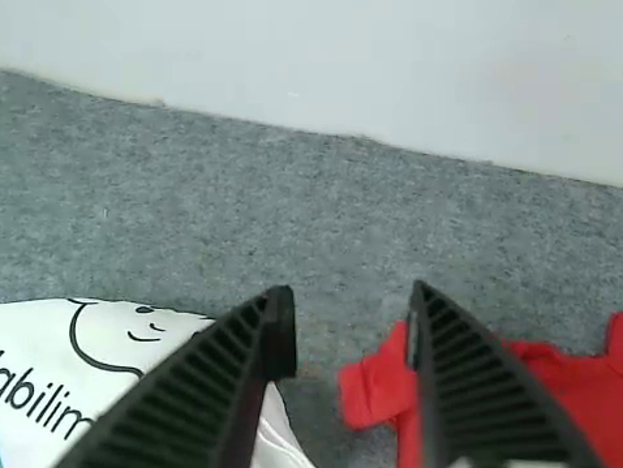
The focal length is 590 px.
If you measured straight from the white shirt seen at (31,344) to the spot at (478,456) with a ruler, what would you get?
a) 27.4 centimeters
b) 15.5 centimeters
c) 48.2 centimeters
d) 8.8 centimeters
a
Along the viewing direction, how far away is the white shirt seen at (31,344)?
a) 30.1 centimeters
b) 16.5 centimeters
a
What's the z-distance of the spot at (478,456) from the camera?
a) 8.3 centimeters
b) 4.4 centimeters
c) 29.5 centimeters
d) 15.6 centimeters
a
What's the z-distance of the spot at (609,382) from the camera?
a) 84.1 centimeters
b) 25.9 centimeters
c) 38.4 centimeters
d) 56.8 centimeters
c
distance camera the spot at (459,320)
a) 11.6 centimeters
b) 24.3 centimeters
a
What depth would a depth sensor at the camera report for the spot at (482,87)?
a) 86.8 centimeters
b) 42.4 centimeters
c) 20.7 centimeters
b
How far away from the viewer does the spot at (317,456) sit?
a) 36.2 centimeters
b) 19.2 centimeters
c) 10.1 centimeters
a
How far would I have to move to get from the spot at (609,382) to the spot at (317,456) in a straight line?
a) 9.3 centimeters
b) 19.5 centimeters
b
